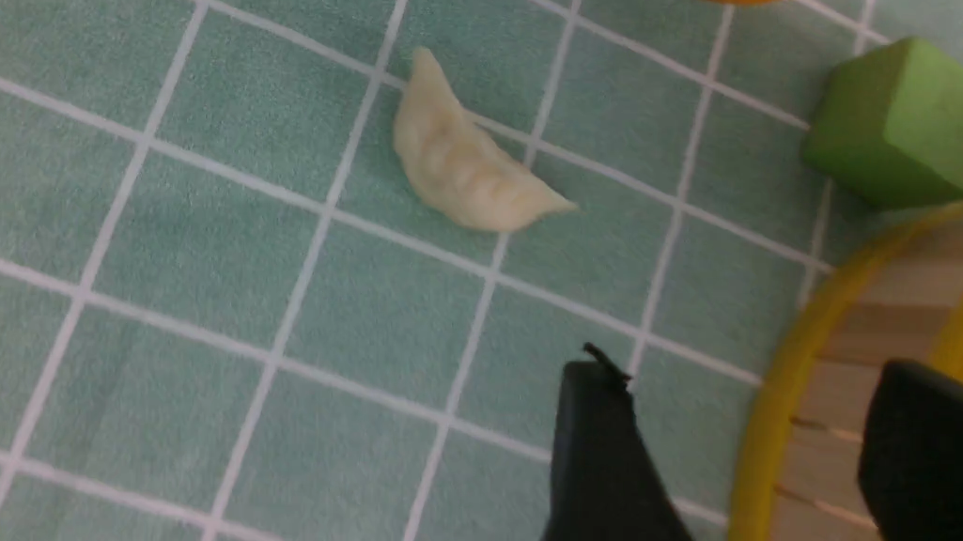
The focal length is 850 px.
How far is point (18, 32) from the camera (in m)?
0.211
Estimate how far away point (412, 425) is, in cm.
22.3
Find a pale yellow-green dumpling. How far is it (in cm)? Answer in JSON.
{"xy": [469, 180], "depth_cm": 21.8}
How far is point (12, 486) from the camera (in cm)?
19.5
